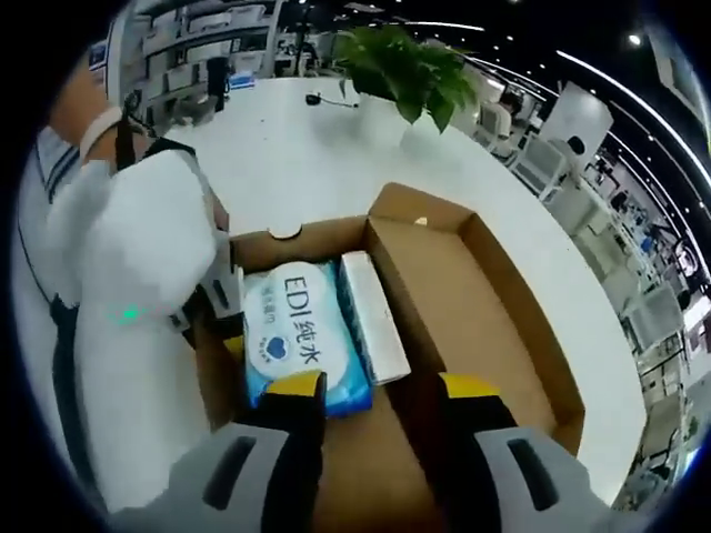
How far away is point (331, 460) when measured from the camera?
154 mm

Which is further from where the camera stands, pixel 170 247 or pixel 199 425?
pixel 199 425

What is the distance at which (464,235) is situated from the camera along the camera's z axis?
0.940 feet

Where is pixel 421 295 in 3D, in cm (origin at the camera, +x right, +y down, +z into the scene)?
(3.9, 1.9, 17.5)

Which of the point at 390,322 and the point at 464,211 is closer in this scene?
the point at 390,322

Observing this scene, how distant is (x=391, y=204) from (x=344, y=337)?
12.6 centimetres

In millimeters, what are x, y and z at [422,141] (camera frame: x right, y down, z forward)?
(158, -396, 626)

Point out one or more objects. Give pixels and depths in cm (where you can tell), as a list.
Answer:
- potted plant (412, 67)
- box (489, 322): 20.5 cm
- wipes pack (291, 340): 15.6 cm
- slim white pack (371, 317): 17.9 cm

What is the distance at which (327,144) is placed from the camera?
18.63 inches

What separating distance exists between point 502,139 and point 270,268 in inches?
104.65

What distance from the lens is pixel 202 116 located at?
0.46 meters

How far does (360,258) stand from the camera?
0.21 meters

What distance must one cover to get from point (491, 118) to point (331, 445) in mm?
2735

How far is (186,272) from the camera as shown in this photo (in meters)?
0.07

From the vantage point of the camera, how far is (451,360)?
0.484ft

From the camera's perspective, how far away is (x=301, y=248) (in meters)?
0.20

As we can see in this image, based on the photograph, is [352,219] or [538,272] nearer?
[352,219]

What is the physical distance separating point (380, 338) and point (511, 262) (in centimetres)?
18.2
